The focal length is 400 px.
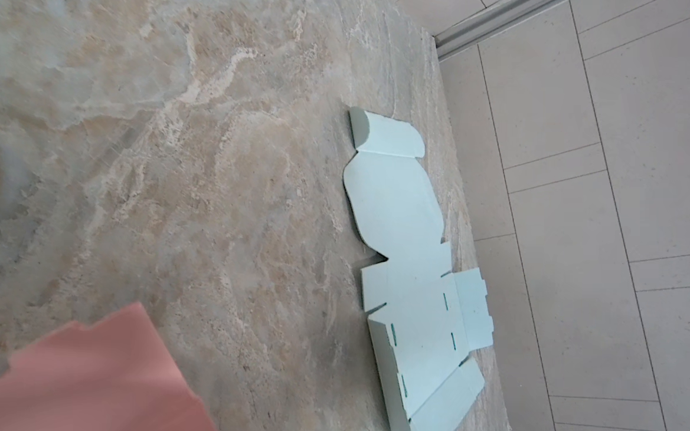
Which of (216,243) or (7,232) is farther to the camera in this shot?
(216,243)

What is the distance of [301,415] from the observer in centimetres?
25.8

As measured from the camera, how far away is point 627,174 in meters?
0.640

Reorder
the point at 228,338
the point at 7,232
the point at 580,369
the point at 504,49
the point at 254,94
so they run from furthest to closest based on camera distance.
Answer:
1. the point at 504,49
2. the point at 580,369
3. the point at 254,94
4. the point at 228,338
5. the point at 7,232

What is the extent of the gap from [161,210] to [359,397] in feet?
0.704

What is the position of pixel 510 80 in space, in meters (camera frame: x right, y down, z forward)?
(0.250, -0.196, 0.713)

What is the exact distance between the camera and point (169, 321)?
18.8cm

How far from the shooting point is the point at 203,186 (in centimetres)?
22.6

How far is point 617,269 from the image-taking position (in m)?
0.641

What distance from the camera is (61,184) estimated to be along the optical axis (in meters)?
0.157

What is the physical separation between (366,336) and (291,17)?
266mm

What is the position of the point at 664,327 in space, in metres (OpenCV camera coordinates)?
(0.408, 0.141, 0.615)

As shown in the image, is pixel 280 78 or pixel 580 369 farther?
pixel 580 369

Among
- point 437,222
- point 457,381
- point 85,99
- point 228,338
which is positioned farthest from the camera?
point 437,222

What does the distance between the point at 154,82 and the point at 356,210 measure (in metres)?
0.206

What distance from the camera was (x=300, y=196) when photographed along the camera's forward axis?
0.307 metres

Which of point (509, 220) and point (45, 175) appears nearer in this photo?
point (45, 175)

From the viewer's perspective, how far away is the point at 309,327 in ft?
0.935

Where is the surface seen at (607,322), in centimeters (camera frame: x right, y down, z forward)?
(35.9, 14.5, 64.3)

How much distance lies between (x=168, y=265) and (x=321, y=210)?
0.154m

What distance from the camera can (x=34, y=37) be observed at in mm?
160

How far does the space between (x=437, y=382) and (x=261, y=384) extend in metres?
0.270

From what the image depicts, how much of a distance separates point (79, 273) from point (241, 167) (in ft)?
0.412
